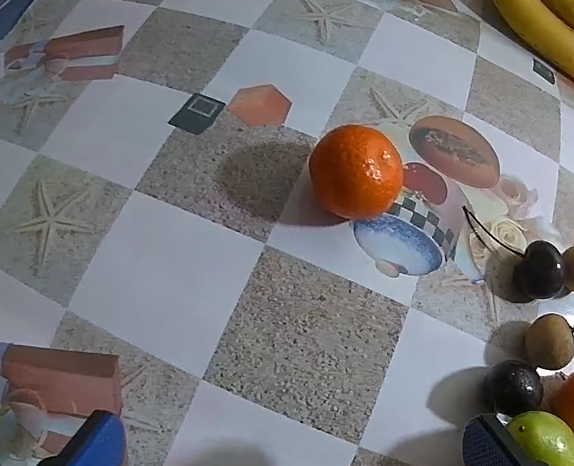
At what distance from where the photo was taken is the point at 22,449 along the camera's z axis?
127 millimetres

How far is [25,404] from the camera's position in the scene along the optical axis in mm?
135

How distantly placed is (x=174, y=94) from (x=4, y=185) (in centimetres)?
10.3

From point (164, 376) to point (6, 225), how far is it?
113 millimetres

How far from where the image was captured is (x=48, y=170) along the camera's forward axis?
18.2 centimetres

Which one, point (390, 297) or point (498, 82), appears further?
point (498, 82)

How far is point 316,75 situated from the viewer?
21.5cm

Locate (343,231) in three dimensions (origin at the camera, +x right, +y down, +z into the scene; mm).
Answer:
(25, -1, 179)

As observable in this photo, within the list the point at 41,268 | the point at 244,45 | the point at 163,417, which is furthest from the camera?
the point at 244,45

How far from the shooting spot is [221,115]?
0.200 metres

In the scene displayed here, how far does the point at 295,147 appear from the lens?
195mm

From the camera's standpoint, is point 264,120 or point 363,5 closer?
point 264,120

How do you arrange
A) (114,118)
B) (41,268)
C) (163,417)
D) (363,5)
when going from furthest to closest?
(363,5), (114,118), (41,268), (163,417)

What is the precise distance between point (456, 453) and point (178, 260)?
14.4cm

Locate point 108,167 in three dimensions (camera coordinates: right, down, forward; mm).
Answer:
(-86, -34, 184)

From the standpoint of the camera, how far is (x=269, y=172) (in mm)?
188

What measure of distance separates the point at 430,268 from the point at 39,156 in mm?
204

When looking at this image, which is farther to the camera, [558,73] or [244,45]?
[558,73]

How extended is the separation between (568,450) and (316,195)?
0.144m

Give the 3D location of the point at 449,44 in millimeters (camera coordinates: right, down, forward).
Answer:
(107, -130, 238)

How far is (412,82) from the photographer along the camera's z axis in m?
0.219

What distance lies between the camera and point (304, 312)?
162 millimetres

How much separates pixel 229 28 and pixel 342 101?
86 millimetres
